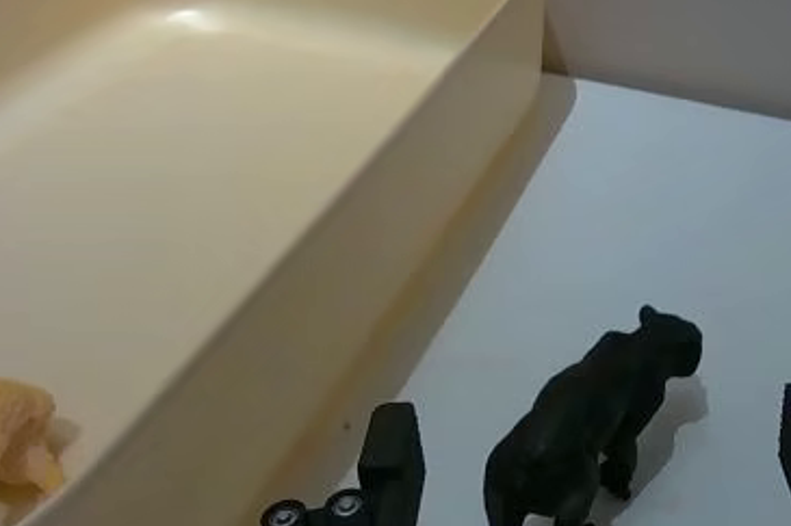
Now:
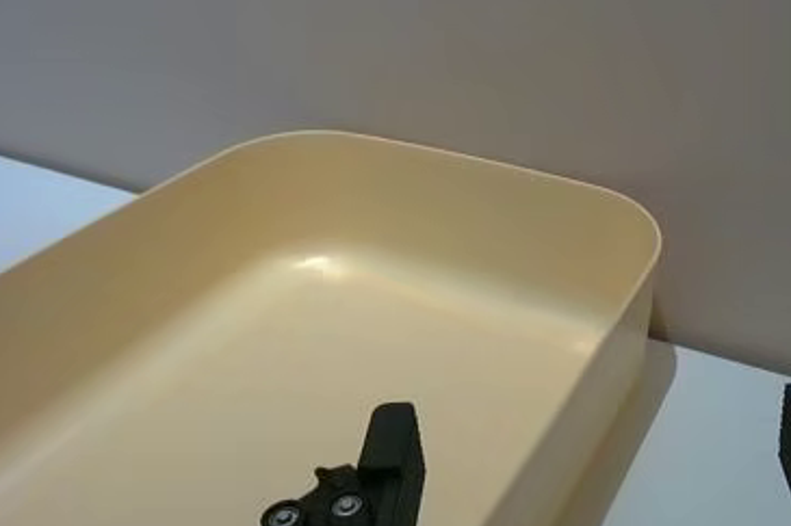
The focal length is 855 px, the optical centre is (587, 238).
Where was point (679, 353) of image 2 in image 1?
[579, 86]
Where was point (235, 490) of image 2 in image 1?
[104, 230]
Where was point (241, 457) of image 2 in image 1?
[109, 200]
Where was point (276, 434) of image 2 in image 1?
[146, 177]
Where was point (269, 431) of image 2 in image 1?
[139, 175]
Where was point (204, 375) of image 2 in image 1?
[64, 128]
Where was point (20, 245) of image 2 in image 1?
out of view
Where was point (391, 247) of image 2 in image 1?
out of view
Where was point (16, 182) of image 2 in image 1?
out of view
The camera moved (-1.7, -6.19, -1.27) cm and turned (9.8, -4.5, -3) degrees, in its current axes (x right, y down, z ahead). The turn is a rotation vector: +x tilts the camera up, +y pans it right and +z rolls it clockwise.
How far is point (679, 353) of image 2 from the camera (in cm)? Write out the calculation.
In image 1: (579, 86)
Lens distortion: small
With the camera's turn undone = (579, 86) rotated by (-9.8, 4.5, 3) degrees = (650, 235)
Parallax in y = 235 − 353 = -118 px
Pixels from centre = 235 − 238 = -3 px
Depth = (focal length × move down − pixels from centre × move ahead) / parallax = (855 × (-6.19) − (-3) × (-1.27)) / (-118) = (-5292.45 − 3.81) / (-118) = -5296.26 / (-118) = 44.9 cm
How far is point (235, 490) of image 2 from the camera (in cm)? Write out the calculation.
In image 1: (104, 230)
Lens distortion: small
With the camera's turn undone = (104, 230) rotated by (-9.8, 4.5, 3) degrees = (182, 352)
Parallax in y = 352 − 490 = -138 px
Pixels from centre = 352 − 238 = 114 px
Depth = (focal length × move down − pixels from centre × move ahead) / parallax = (855 × (-6.19) − 114 × (-1.27)) / (-138) = (-5292.45 − (-144.78)) / (-138) = -5147.67 / (-138) = 37.3 cm
